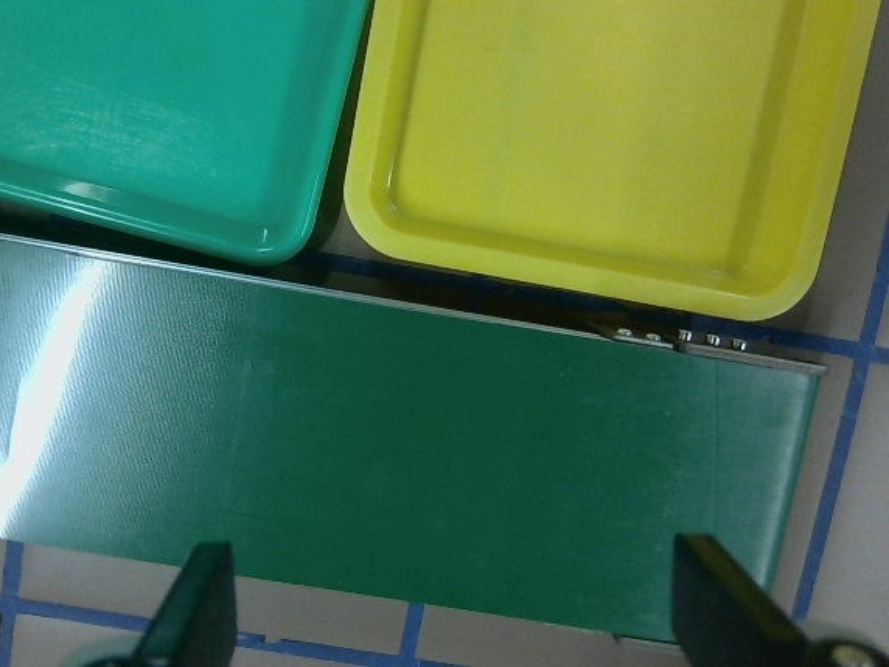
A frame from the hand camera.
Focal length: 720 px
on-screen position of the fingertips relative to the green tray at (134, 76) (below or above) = below
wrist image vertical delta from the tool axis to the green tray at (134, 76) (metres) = up by 0.151
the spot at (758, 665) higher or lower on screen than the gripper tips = lower
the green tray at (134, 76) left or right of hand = left
